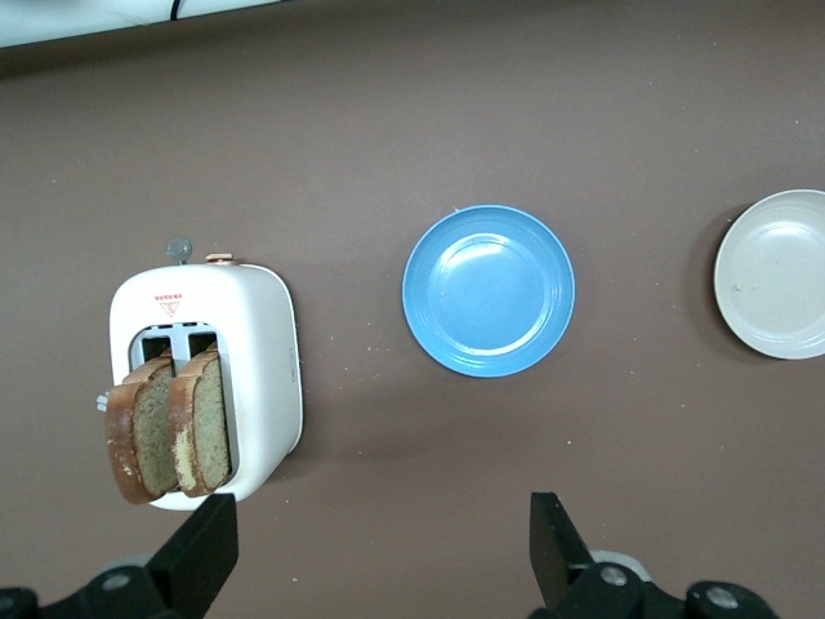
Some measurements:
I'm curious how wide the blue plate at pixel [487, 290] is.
Approx. 8 inches.

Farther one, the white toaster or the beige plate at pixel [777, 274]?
The beige plate.

